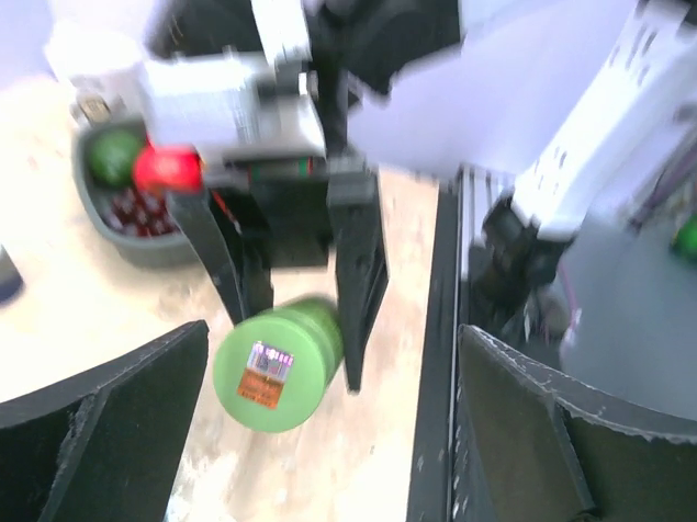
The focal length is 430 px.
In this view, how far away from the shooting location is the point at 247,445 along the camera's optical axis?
377mm

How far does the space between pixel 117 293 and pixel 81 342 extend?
0.213ft

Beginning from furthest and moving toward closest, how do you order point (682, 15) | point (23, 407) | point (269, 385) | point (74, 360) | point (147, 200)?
point (147, 200)
point (74, 360)
point (682, 15)
point (269, 385)
point (23, 407)

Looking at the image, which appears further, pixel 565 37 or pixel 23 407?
pixel 565 37

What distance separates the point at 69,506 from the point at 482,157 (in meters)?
0.748

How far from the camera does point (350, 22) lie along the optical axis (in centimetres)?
22.7

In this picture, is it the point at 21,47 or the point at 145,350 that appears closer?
the point at 145,350

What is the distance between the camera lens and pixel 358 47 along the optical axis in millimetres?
226

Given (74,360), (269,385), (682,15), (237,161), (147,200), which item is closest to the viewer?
(269,385)

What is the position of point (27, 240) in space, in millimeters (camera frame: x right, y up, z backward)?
(-364, 23, -486)

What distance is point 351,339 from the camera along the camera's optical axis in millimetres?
228

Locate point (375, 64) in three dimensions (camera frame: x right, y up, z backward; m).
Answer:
(0.015, 0.108, -0.235)

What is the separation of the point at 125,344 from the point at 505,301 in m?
0.417

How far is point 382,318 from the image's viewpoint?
1.646 ft

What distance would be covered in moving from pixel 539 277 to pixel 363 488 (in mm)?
271

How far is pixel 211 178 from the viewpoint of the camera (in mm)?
208

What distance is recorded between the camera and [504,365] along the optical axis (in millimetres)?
105

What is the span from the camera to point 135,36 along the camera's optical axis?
71.5cm

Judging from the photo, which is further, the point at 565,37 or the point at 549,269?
the point at 565,37

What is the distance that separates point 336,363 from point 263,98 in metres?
0.121

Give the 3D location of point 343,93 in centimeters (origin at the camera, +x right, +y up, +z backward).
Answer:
(-0.3, 10.2, -26.1)

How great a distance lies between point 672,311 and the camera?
1.928 ft

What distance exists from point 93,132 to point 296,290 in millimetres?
332
